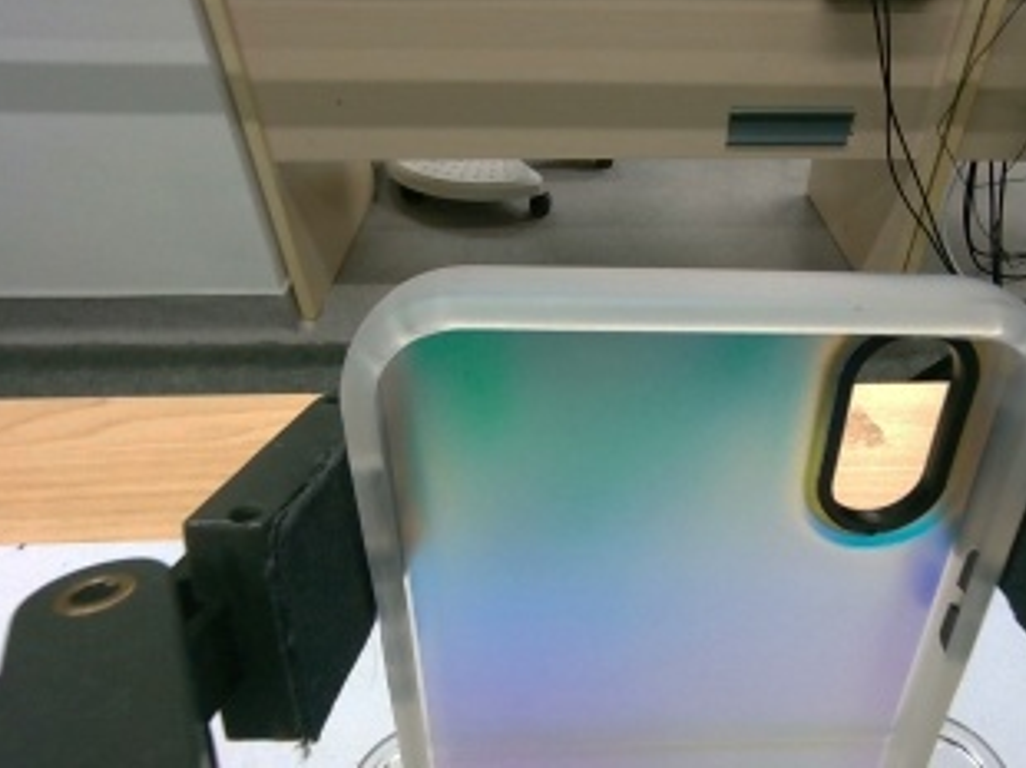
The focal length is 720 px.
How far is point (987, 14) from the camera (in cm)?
111.9
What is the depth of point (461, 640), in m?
0.082
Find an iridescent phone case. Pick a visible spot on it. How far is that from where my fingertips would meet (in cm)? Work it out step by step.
Where the fingertips would meet: at (677, 412), depth ~ 11.2 cm
Iridescent phone case: at (650, 614), depth ~ 8.3 cm
Forward = object depth - fingertip depth = 8.3 - 11.2 = -2.9 cm
Right of the fingertips ~ -0.5 cm
Down from the fingertips ~ 2.2 cm
Total distance = sqrt(forward**2 + right**2 + down**2) = sqrt((-2.9)**2 + (-0.5)**2 + 2.2**2) = 3.7 cm
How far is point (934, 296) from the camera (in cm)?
6.9
